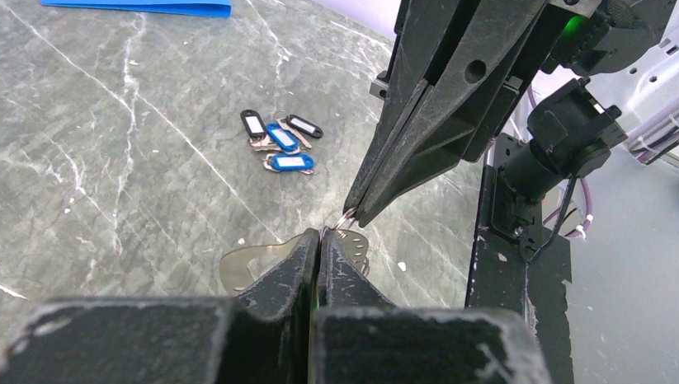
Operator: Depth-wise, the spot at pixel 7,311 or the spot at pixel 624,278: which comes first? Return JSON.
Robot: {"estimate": "spot at pixel 7,311"}
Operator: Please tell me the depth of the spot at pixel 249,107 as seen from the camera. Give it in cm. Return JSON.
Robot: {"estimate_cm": 42.8}
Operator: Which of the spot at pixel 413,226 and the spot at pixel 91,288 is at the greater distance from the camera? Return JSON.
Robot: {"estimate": "spot at pixel 413,226"}
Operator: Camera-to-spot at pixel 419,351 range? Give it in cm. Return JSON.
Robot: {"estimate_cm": 3.1}
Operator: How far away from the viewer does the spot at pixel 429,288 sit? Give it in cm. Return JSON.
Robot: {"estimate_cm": 35.4}
